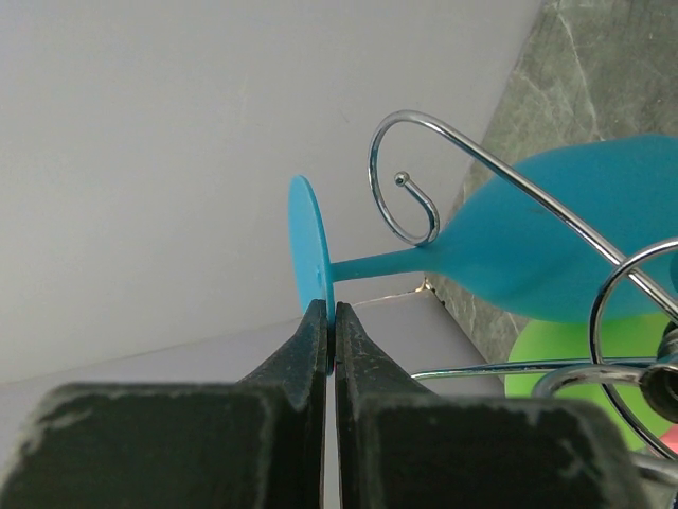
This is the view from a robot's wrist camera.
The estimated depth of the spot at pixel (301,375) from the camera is 8.3 centimeters.
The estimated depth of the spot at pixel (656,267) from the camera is 13.8 centimeters.
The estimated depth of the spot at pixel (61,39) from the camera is 31.0 centimeters.
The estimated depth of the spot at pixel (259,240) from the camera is 51.4 centimeters.
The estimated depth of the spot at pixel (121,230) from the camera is 43.0 centimeters.
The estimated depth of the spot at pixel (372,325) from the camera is 66.0 centimeters.
